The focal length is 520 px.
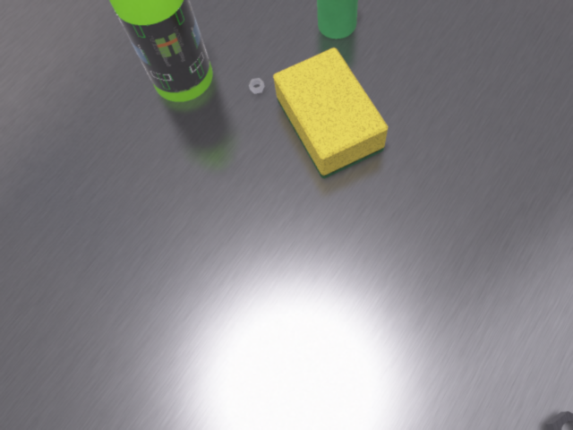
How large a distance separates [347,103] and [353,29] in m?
0.12

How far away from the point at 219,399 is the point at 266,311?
0.08 meters

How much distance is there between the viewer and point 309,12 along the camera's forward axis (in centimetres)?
54.6

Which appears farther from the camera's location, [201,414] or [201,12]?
[201,12]

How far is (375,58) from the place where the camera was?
0.52 metres

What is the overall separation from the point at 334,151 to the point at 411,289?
13.0 centimetres

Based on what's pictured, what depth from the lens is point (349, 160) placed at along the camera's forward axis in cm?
46.2

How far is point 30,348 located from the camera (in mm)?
434

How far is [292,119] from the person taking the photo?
0.48 metres

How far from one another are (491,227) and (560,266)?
0.196 feet

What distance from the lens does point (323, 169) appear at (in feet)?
1.49

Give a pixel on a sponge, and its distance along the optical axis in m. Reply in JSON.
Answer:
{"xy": [330, 113], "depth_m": 0.450}

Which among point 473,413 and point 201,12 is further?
point 201,12

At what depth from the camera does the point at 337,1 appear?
1.583 feet

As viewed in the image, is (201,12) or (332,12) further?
(201,12)

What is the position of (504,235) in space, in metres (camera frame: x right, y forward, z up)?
(0.182, 0.438, -0.017)

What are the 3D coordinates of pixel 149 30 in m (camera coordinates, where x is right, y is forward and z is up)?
(-0.111, 0.424, 0.150)

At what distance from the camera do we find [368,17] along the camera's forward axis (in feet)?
1.76
